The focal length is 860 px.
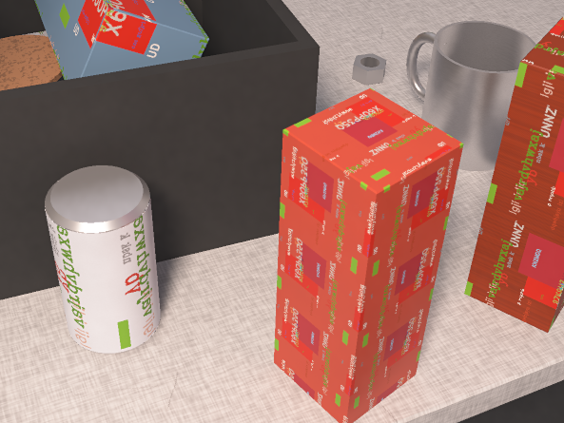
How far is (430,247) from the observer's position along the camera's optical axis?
20.01 inches

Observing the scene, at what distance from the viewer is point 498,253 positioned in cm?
61.8

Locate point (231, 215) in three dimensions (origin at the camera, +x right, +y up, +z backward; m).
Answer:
(-0.039, -0.003, -0.674)

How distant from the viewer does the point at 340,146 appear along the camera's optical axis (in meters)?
0.462

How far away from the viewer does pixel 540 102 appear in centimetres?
53.3

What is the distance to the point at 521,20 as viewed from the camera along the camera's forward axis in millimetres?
1003

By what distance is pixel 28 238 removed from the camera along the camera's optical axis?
0.614 metres

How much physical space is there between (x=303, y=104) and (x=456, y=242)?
181mm

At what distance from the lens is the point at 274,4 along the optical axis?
650 millimetres

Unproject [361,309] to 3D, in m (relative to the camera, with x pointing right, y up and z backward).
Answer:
(0.046, -0.056, -0.489)

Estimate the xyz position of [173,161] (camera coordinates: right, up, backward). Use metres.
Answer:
(-0.078, 0.036, -0.619)

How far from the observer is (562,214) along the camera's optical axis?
56.8 centimetres

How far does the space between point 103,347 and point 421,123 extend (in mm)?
273

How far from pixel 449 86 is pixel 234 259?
0.240 meters

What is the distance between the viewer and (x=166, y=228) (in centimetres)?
65.8

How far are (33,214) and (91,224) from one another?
3.78 inches
